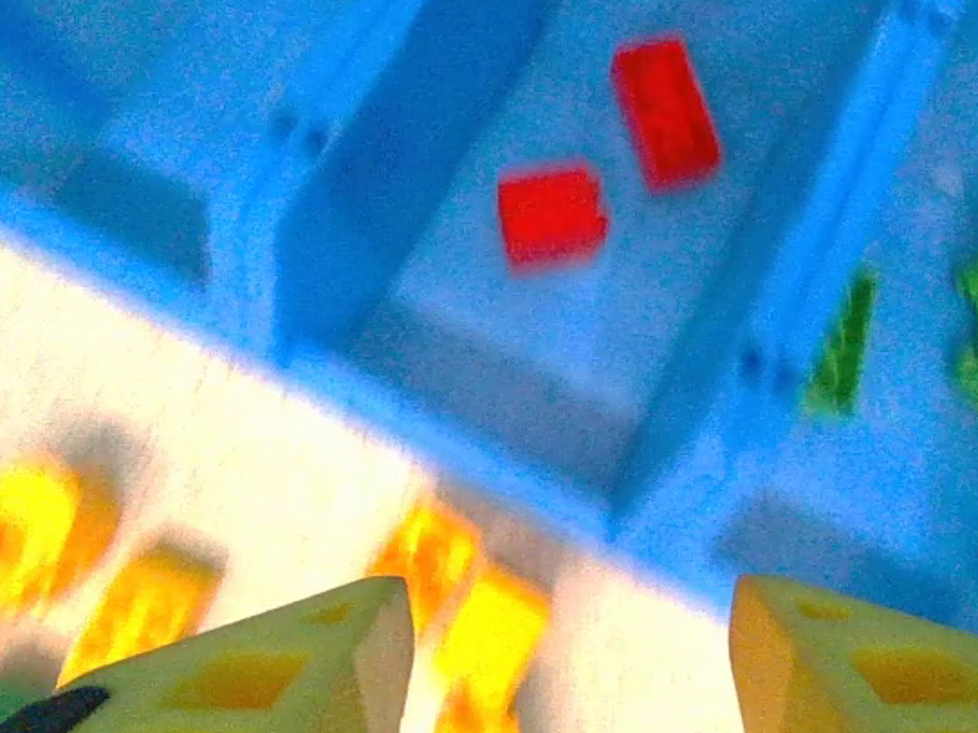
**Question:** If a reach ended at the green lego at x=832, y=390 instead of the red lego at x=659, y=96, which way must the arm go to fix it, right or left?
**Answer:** left

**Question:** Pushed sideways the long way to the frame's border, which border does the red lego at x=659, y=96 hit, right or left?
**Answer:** left

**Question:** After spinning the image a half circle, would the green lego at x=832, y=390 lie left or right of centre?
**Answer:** left

